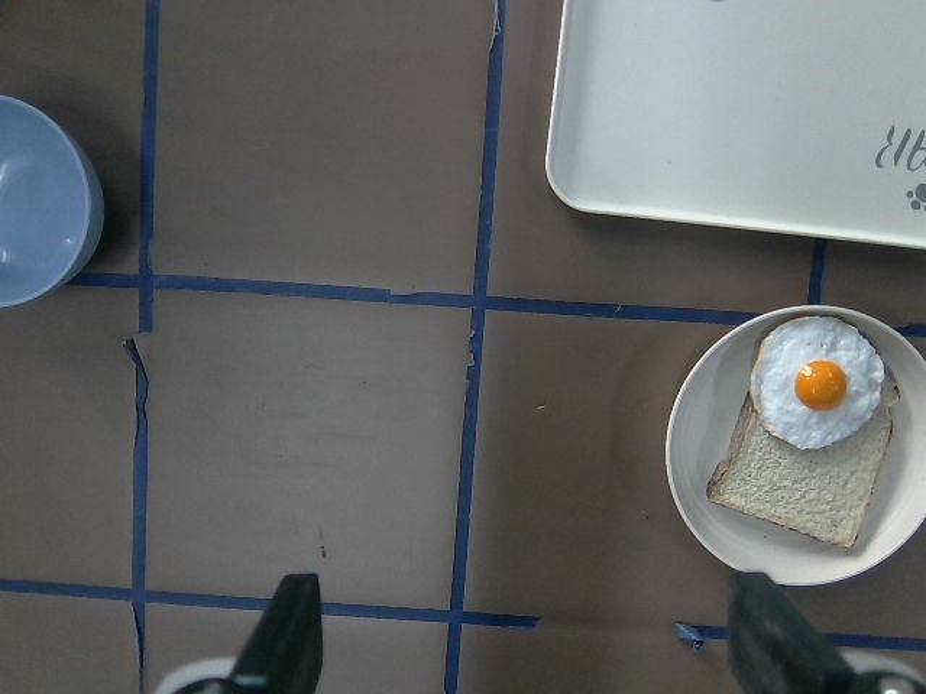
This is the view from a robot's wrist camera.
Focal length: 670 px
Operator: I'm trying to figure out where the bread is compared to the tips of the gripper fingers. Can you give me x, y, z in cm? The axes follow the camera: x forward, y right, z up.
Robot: [31.2, 23.1, -4.5]
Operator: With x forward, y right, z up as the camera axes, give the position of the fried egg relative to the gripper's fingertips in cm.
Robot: [29.0, 22.3, 4.1]
